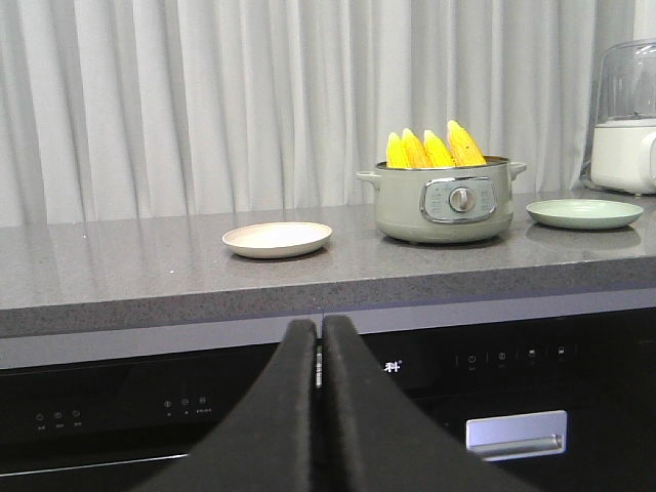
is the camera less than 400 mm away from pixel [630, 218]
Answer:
No.
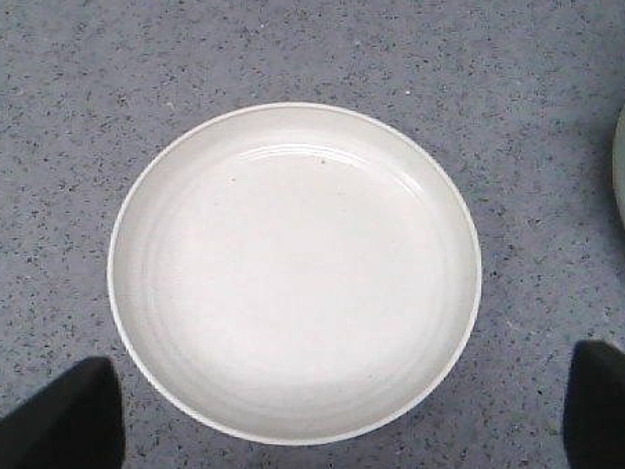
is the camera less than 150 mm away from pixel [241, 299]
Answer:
No.
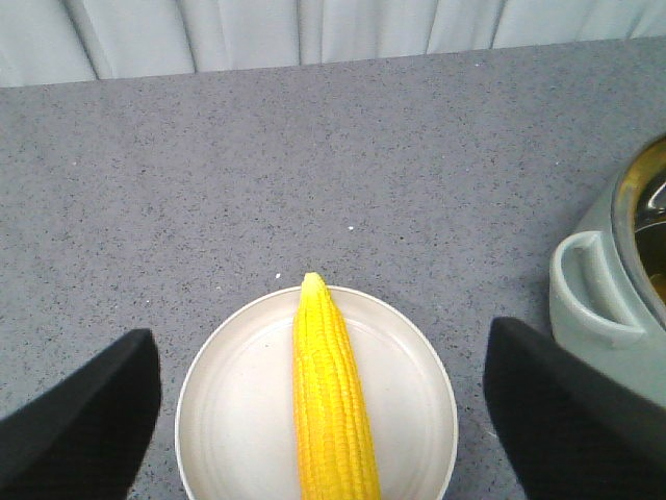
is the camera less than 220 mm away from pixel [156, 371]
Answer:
Yes.
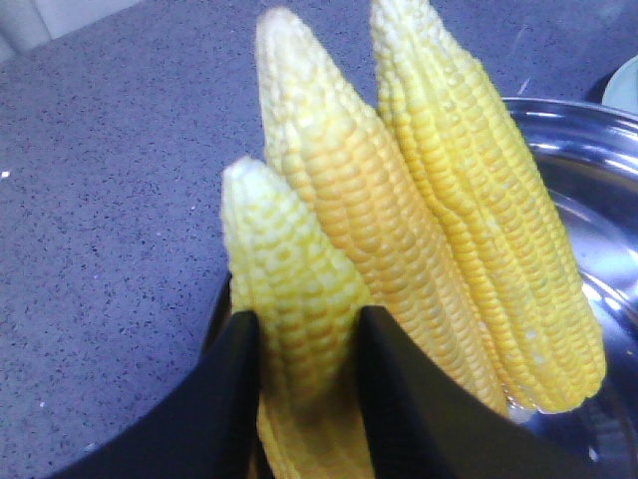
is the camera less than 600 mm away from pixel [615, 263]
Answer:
Yes.
